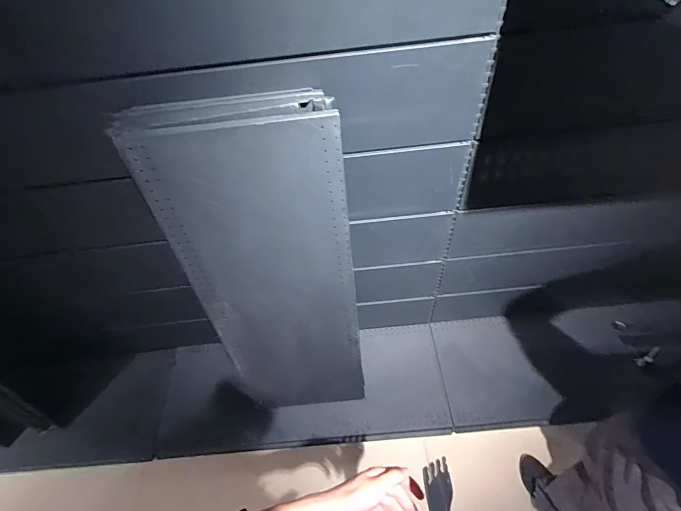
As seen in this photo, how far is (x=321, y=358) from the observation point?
1352mm

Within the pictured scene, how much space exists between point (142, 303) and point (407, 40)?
4.455ft

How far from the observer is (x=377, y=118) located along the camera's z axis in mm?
923

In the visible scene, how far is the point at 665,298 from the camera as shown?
1.575 m

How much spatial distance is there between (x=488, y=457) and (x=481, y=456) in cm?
3.1

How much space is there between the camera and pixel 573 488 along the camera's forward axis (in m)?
1.204

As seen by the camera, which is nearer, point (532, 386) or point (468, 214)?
point (468, 214)

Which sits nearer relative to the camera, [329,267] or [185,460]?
[329,267]

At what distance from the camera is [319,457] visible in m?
1.528

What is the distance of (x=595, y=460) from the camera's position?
41.29 inches

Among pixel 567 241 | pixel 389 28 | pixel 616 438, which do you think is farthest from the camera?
pixel 567 241

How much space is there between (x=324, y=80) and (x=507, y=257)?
0.957 m

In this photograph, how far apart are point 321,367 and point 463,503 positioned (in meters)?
0.927

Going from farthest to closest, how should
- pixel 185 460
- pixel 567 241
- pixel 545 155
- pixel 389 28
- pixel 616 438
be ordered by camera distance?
pixel 185 460 → pixel 567 241 → pixel 545 155 → pixel 616 438 → pixel 389 28

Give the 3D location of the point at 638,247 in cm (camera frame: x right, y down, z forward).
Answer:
(117.8, -3.1, 145.0)

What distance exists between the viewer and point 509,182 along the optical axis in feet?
3.608

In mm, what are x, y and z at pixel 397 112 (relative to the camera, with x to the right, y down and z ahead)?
(142, -356, 912)

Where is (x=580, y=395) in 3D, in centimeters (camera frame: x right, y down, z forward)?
(107.7, 62.7, 164.1)

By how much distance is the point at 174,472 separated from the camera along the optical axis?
151.9cm

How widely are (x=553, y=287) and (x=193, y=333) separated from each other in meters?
1.698

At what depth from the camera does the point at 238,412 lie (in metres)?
1.559

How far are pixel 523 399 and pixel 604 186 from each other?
0.845 m

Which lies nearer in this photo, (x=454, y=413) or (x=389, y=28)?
(x=389, y=28)
